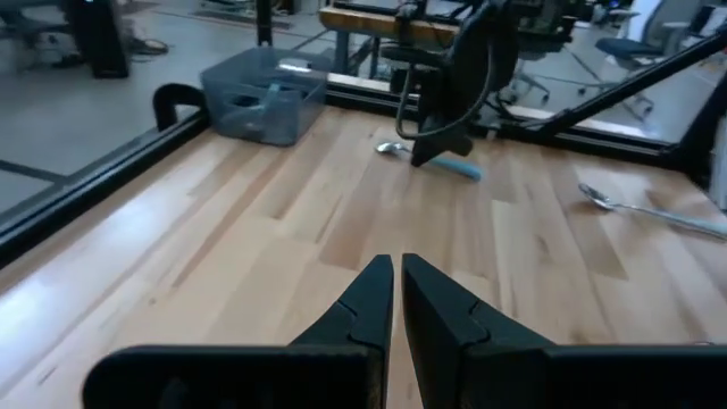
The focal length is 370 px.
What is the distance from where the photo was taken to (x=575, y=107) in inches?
23.17

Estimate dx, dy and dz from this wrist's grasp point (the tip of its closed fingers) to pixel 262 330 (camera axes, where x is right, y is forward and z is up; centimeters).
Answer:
(-8.8, 16.8, -7.3)

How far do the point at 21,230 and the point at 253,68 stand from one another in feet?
1.348

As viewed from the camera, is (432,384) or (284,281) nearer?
(432,384)

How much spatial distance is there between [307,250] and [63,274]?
200 millimetres

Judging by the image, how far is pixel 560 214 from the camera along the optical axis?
45.2 centimetres

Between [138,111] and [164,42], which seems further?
[164,42]

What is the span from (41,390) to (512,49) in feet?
1.458

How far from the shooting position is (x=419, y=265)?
9.5cm

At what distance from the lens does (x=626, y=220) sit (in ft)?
1.494

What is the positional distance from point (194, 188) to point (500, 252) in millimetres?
342

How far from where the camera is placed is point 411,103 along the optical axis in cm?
65.6

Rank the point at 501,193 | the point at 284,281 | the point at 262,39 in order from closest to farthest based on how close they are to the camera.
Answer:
the point at 284,281 → the point at 501,193 → the point at 262,39

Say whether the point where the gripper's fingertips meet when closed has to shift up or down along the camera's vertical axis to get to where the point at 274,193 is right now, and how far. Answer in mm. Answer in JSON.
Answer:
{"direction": "up", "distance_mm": 35}

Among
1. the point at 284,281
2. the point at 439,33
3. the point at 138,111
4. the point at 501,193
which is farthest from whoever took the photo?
the point at 138,111

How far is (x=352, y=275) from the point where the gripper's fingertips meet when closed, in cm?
22.9

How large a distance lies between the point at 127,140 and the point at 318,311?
2.460 metres

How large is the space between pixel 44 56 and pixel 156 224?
158.59 inches

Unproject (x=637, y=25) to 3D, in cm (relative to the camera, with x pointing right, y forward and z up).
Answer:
(268.9, 360.0, 180.4)

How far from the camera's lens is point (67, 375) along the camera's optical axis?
0.234 meters

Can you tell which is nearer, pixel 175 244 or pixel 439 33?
pixel 175 244

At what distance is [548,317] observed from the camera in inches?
12.45

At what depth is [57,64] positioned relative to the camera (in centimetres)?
313.1

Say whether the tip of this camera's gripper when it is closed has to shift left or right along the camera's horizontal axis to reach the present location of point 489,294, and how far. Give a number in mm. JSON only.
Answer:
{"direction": "right", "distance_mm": 101}

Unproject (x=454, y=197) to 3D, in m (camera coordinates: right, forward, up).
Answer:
(0.111, 0.458, 0.014)

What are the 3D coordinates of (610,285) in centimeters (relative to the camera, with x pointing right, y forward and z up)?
(23.9, 35.6, -7.6)

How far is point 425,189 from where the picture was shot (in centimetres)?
46.6
